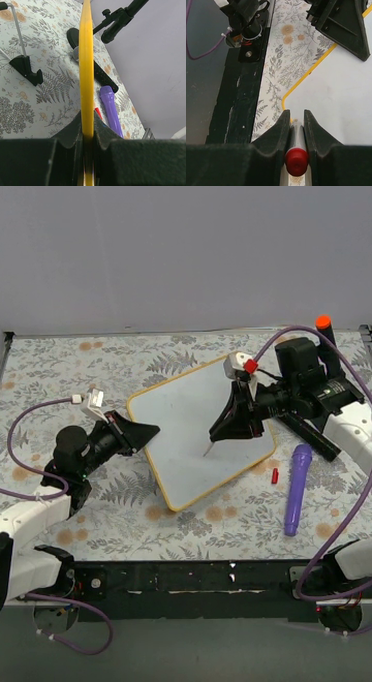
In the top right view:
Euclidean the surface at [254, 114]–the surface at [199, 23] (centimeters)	43.3
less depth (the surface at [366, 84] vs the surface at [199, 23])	surface at [366, 84]
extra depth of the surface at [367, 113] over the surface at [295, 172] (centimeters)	16.6
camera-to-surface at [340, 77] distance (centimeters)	26.8
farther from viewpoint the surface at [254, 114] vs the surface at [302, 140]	surface at [254, 114]
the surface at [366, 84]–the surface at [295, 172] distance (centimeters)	20.5
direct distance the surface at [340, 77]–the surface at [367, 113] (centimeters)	6.7
